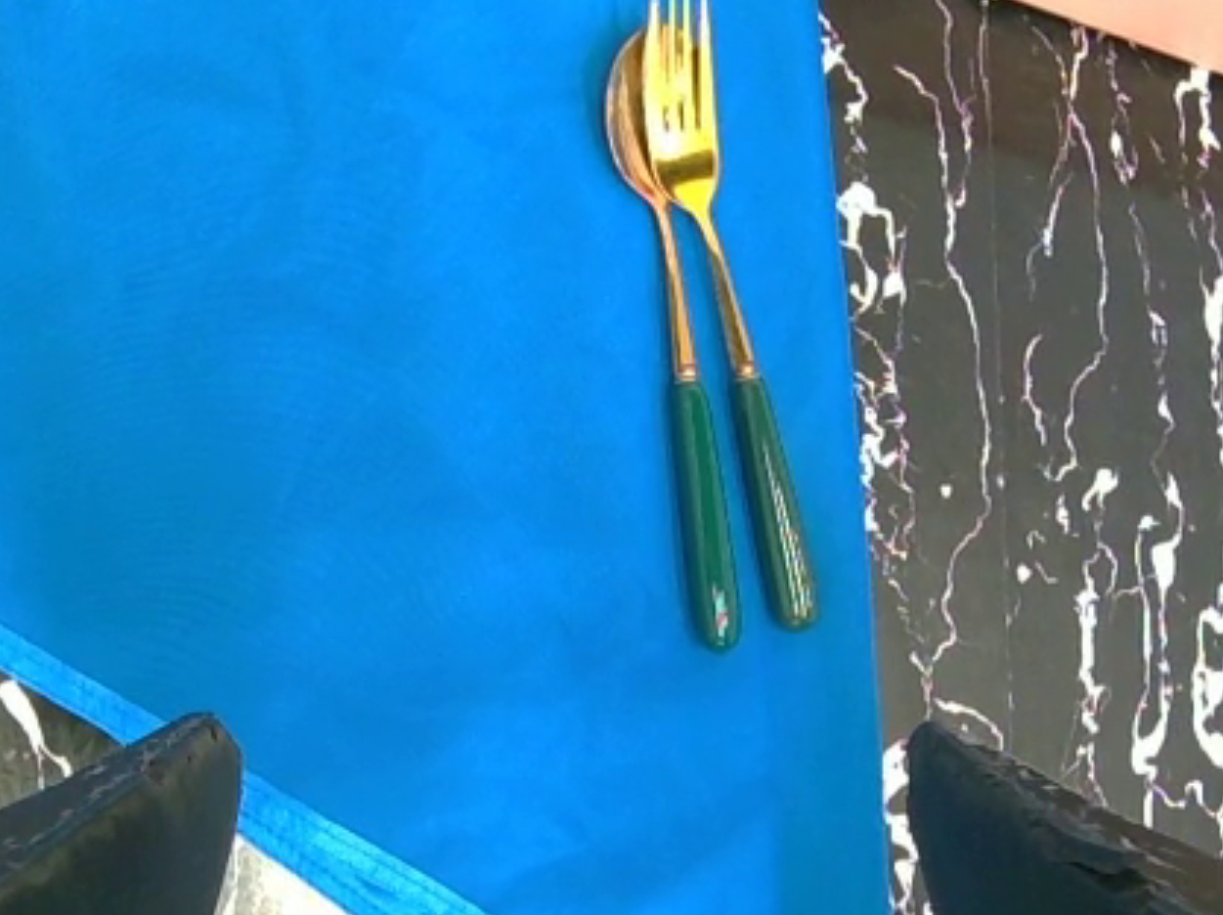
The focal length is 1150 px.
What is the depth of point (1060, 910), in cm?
10.5
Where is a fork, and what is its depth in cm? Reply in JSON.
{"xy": [678, 60], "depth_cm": 33.5}
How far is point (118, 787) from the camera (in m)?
0.112
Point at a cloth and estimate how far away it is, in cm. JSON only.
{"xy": [156, 262], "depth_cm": 28.1}
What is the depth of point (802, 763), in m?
0.377
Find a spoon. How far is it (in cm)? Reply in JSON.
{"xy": [696, 453], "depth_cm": 34.8}
